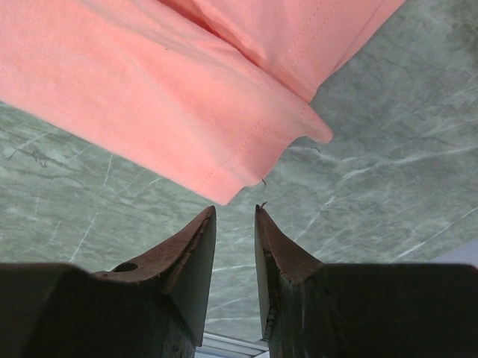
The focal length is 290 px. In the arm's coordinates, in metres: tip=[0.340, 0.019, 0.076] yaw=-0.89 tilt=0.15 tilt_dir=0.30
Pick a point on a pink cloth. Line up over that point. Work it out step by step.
Pink cloth: at (195, 89)
Going straight down, the gripper lands at: (232, 157)
Error right in the image ≈ -0.019 m
Error up in the image ≈ 0.040 m
Image right, in the arm's axes = (cos(yaw), sin(yaw)) = (cos(-0.89), sin(-0.89)) = (0.629, -0.777)
Image up, in the arm's axes = (-sin(yaw), cos(yaw)) = (0.777, 0.629)
Move = error right × image right + error up × image up = -0.019 × (0.629, -0.777) + 0.040 × (0.777, 0.629) = (0.019, 0.040) m
Target = tip + move = (0.340, 0.019) + (0.019, 0.040) = (0.359, 0.059) m
Distance to move = √(0.019² + 0.040²) = 0.044 m
Lined up before moving (within 0.02 m)? 0.044 ≥ 0.02, so no
